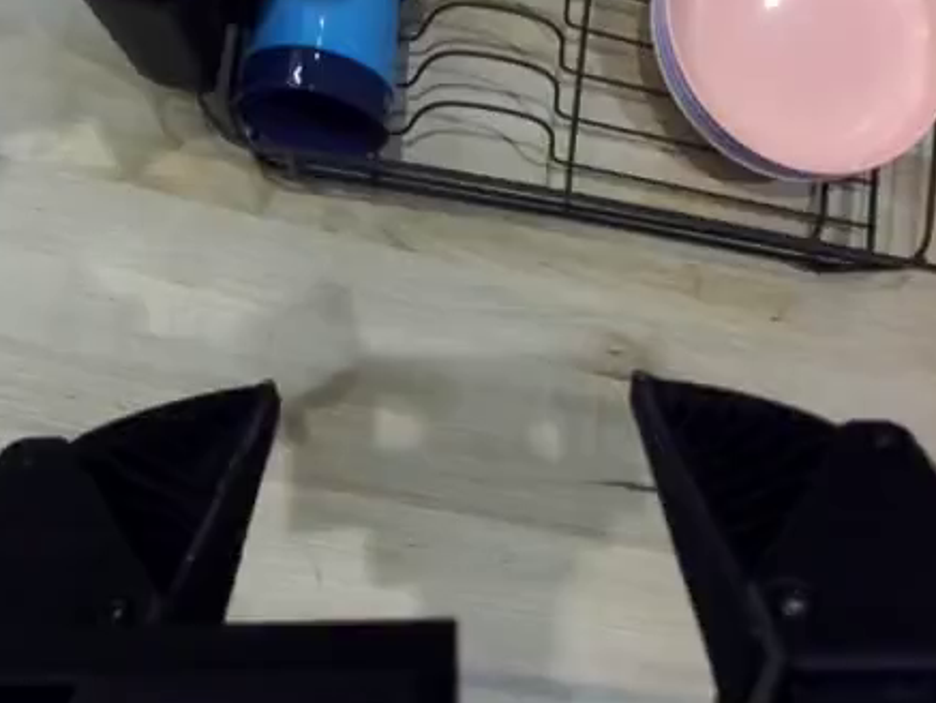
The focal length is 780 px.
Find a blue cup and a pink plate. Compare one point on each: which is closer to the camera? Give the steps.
Blue cup: at (318, 73), depth: about 34.1 cm
Pink plate: at (812, 33), depth: about 44.0 cm
Comparison: 34.1 < 44.0
Answer: blue cup
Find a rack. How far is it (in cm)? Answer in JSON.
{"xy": [536, 125], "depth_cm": 45.0}
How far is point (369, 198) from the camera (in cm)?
43.3
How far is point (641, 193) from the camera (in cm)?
45.6
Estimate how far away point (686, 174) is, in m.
0.46
